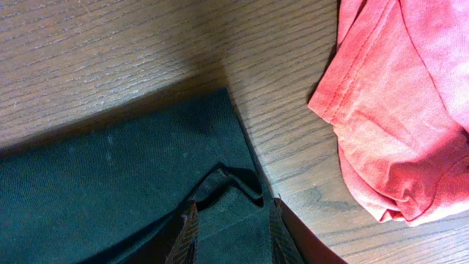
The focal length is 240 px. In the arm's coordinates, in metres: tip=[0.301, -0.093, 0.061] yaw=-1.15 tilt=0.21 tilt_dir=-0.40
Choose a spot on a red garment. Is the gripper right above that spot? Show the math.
Red garment: pixel (390, 98)
Where the gripper would land: (217, 153)
Gap right in the image: about 0.121 m
Gap up in the image: about 0.036 m
Image right, in the arm's axes = (cos(yaw), sin(yaw)) = (cos(-1.15), sin(-1.15)) = (0.408, -0.913)
Image up, in the arm's axes = (-sin(yaw), cos(yaw)) = (0.913, 0.408)
Move = gap right * image right + gap up * image up = 0.121 * (0.408, -0.913) + 0.036 * (0.913, 0.408) = (0.082, -0.096) m
New position = tip + move = (0.301, -0.093) + (0.082, -0.096) = (0.383, -0.189) m
Distance to move = sqrt(0.082^2 + (-0.096)^2) = 0.126 m
Lined up (within 0.02 m)? 0.126 >= 0.02, so no
